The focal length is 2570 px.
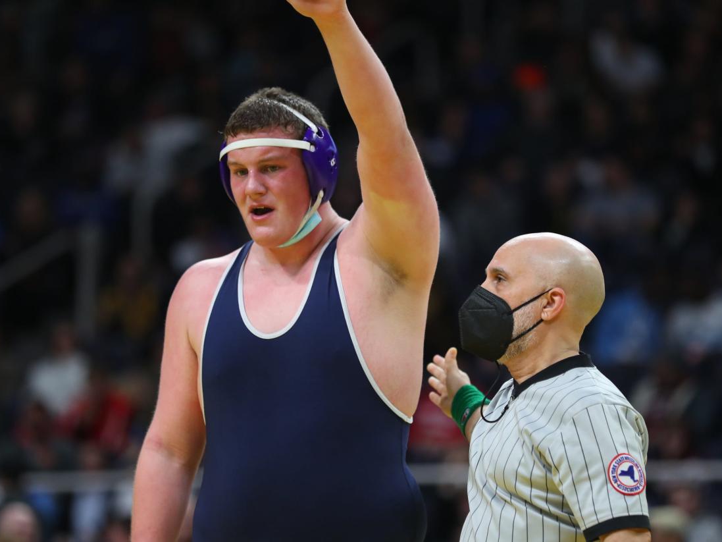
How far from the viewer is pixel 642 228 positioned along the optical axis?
20290 millimetres

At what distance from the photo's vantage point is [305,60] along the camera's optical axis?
2619 cm

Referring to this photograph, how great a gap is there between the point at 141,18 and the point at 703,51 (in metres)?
7.89

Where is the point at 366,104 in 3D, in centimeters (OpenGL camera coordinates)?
(1, 39, -603)

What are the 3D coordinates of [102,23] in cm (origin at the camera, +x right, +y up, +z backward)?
(-285, 273, -2830)

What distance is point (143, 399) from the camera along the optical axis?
2020 centimetres

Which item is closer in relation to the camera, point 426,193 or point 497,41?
point 426,193

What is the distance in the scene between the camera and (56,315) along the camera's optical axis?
77.5 ft

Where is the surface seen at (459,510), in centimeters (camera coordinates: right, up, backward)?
(59, -143, -1543)

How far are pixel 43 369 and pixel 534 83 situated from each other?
5.37m

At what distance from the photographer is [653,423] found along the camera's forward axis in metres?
16.5

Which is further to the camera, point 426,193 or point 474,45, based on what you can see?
point 474,45

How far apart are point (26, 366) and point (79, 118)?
4570 millimetres

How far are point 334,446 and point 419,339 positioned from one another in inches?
18.0

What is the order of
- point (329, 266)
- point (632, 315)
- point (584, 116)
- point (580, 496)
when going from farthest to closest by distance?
point (584, 116), point (632, 315), point (329, 266), point (580, 496)

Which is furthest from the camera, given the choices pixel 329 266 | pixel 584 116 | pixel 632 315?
pixel 584 116

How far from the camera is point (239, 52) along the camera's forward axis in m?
26.9

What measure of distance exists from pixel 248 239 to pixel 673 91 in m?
4.07

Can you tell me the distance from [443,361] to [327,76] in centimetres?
1775

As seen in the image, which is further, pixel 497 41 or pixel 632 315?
pixel 497 41

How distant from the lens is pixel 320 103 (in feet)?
80.3

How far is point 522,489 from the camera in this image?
6.03 m

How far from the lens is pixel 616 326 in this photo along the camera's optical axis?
62.9 ft
